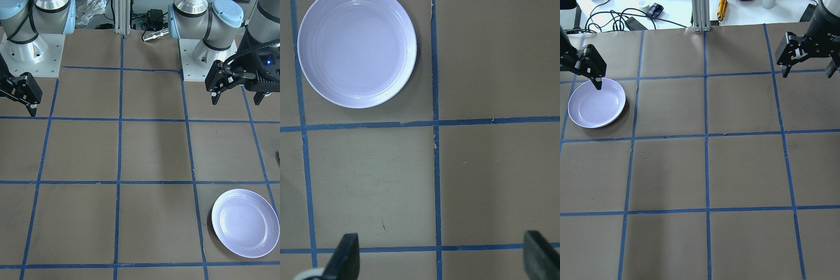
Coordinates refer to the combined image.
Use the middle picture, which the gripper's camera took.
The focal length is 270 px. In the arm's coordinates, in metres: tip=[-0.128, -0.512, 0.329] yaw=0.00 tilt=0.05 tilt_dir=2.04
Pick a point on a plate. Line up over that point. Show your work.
Plate: pixel (357, 53)
Where the gripper would land: (430, 159)
Error right in the image ~ -0.125 m
Error up in the image ~ 0.189 m
Image right, in the arm's axes = (cos(yaw), sin(yaw)) = (cos(0.00), sin(0.00)) = (1.000, 0.000)
Image up, in the arm's axes = (-sin(yaw), cos(yaw)) = (0.000, 1.000)
Move = error right * image right + error up * image up = -0.125 * (1.000, 0.000) + 0.189 * (0.000, 1.000) = (-0.125, 0.189) m
Target = tip + move = (-0.128, -0.512) + (-0.125, 0.189) = (-0.253, -0.323) m
Length of the move = sqrt((-0.125)**2 + 0.189**2) = 0.227 m
Lined up already (within 0.02 m)? 0.227 >= 0.02, so no
